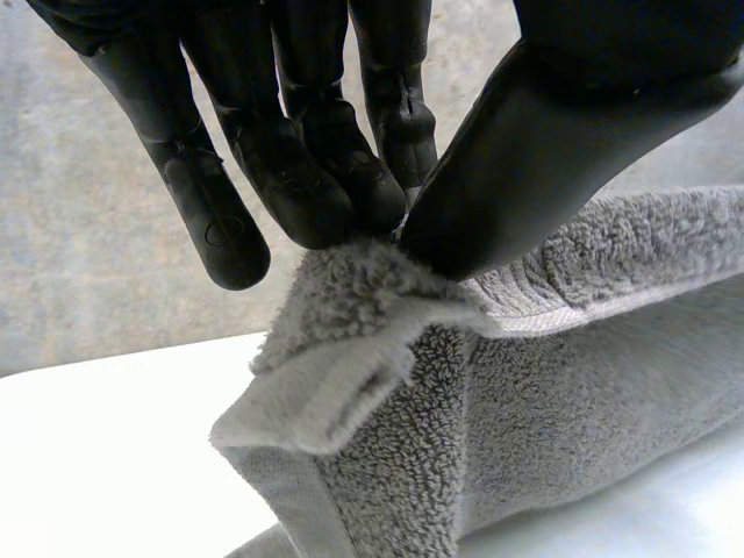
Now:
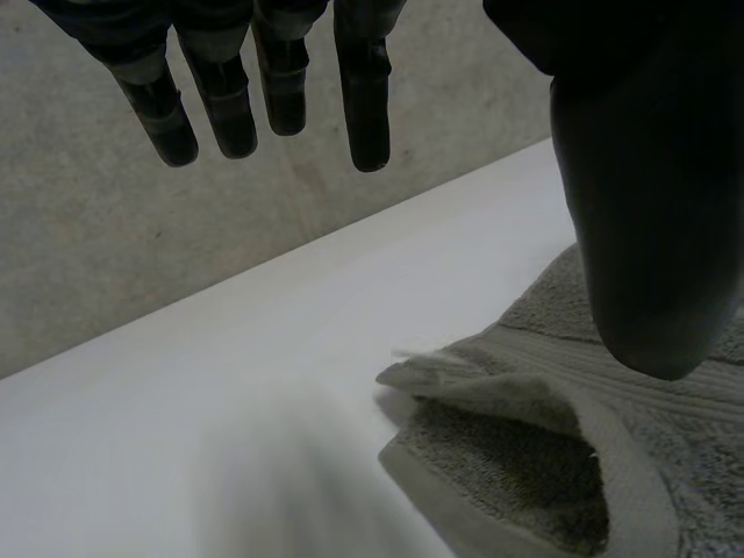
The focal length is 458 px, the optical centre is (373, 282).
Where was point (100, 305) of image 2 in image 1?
[168, 322]
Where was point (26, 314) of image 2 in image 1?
[107, 313]
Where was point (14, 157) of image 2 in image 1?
[151, 186]
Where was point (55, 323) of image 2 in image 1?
[126, 328]
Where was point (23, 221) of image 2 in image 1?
[137, 237]
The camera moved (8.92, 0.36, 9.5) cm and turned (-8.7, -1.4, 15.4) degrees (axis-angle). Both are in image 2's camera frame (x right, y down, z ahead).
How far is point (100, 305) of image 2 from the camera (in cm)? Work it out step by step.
Same point in image 1: (168, 322)
Lens distortion: small
Without the rotation = (168, 322) rotated by (8.7, 1.4, -15.4) degrees = (192, 304)
Shift in x = 192 - 100 = 92 px
Pixels from centre = 192 - 373 = -181 px
Depth = (focal length × move right - pixels from centre × move ahead) / shift = (458 × 8.92 - (-181) × 9.5) / 92 = (4085.36 - (-1719.5)) / 92 = 5804.86 / 92 = 63.1 cm
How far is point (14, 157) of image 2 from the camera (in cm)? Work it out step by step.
Same point in image 1: (151, 186)
Lens distortion: small
Without the rotation = (151, 186) rotated by (8.7, 1.4, -15.4) degrees = (130, 177)
Shift in x = 130 - 14 = 116 px
Pixels from centre = 130 - 373 = -243 px
Depth = (focal length × move right - pixels from centre × move ahead) / shift = (458 × 8.92 - (-243) × 9.5) / 116 = (4085.36 - (-2308.5)) / 116 = 6393.86 / 116 = 55.1 cm
